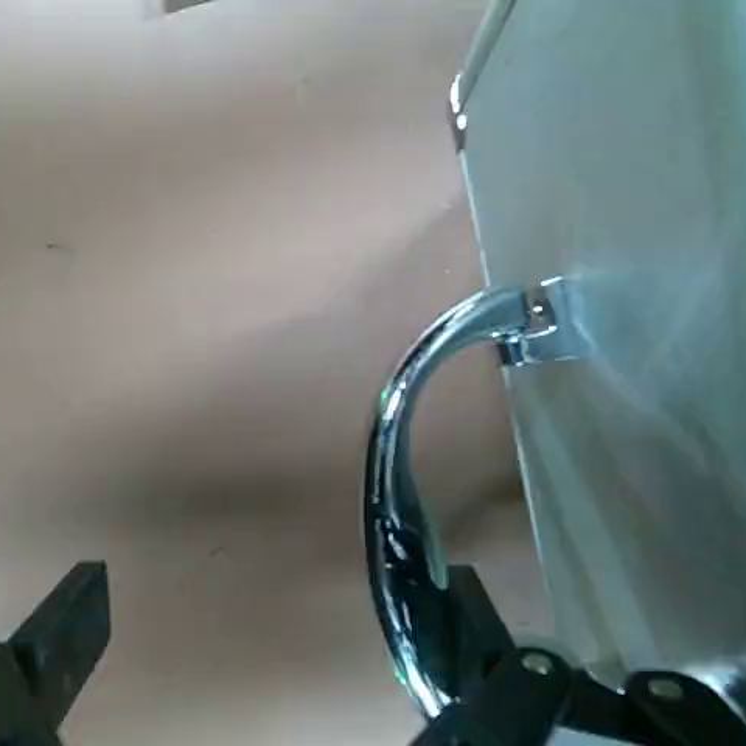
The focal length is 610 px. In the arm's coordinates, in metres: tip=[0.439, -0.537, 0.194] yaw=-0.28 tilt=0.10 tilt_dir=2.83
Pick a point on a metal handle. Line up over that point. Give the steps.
Metal handle: at (407, 571)
Where the gripper would land: (333, 428)
Offset right in the image ≈ 0.033 m
Offset up in the image ≈ 0.004 m
Image right, in the arm's axes = (cos(yaw), sin(yaw)) = (cos(-0.28), sin(-0.28)) = (0.961, -0.276)
Image up, in the arm's axes = (-sin(yaw), cos(yaw)) = (0.276, 0.961)
Move = offset right · image right + offset up · image up = 0.033 · (0.961, -0.276) + 0.004 · (0.276, 0.961) = (0.033, -0.005) m
Target = tip + move = (0.439, -0.537) + (0.033, -0.005) = (0.472, -0.542) m
Distance to move = √(0.033² + (-0.005)²) = 0.033 m
Lined up before the move (within 0.02 m)? 0.033 ≥ 0.02, so no
